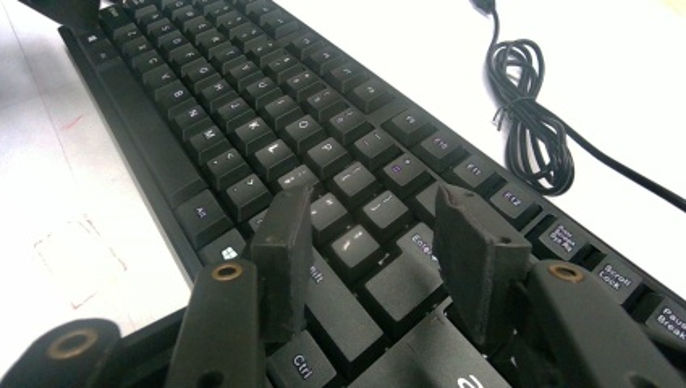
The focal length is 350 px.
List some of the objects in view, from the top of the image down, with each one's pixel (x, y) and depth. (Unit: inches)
1. black keyboard: [217, 109], 6.8 in
2. coiled black cable: [536, 151], 6.8 in

